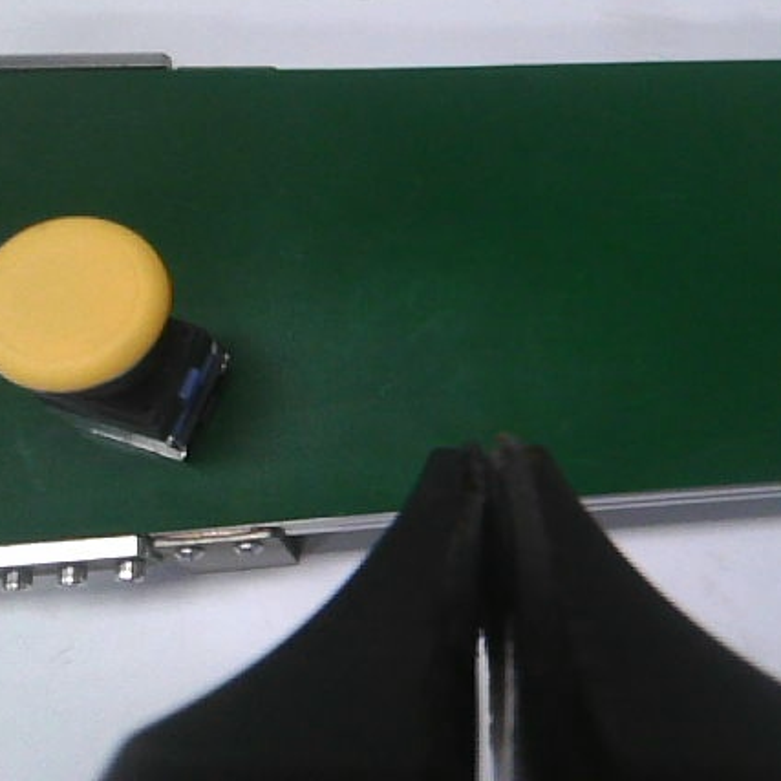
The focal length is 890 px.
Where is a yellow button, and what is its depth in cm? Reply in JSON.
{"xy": [72, 297], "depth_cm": 19.7}
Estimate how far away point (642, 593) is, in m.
0.080
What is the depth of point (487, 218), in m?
0.284
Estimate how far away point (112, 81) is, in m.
0.288
